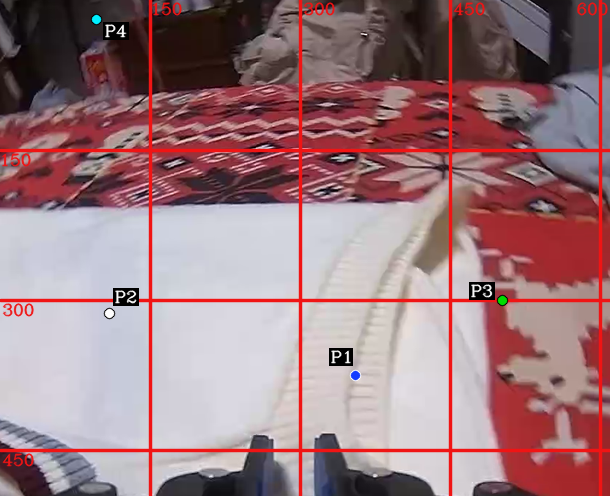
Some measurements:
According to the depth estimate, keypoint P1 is 7.1 in from the camera.
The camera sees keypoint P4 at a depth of 89.7 in.
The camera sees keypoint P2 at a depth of 9.8 in.
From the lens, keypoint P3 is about 9.6 in away.
